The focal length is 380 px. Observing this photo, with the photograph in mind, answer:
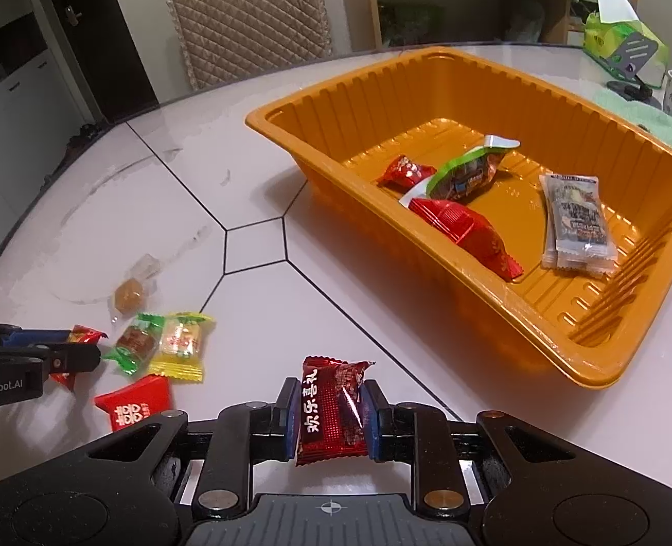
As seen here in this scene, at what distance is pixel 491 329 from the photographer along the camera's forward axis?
186 mm

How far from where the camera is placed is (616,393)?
16.1 cm

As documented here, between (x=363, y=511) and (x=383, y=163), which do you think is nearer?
(x=363, y=511)

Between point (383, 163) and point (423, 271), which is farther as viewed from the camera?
point (383, 163)

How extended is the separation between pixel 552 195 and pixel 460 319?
115 millimetres

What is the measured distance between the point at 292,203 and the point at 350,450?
21.3 centimetres

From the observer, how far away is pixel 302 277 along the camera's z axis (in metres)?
0.245

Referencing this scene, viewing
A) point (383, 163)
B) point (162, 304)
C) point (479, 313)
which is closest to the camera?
point (479, 313)

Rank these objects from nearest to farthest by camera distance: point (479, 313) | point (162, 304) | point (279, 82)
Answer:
point (479, 313) → point (162, 304) → point (279, 82)

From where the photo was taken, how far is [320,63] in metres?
0.503

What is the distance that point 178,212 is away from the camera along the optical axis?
31.5 cm

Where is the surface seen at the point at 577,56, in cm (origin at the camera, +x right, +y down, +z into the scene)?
(40.3, -37.0, 47.6)

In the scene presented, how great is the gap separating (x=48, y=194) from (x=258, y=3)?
0.808 m

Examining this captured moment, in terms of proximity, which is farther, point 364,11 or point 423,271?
point 364,11

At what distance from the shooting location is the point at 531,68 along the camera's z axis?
0.434 m

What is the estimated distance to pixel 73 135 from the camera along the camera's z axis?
90.54 inches

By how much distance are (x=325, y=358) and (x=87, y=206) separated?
1.198 feet

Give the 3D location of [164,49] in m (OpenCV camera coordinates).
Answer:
(-0.602, -0.807, 1.104)

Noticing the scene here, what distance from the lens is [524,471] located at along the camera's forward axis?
0.059 metres

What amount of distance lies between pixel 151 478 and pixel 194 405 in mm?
152

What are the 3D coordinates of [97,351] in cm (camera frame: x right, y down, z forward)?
(-14.9, 4.7, 20.4)

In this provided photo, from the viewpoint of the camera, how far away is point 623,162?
0.217 meters

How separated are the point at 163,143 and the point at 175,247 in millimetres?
208
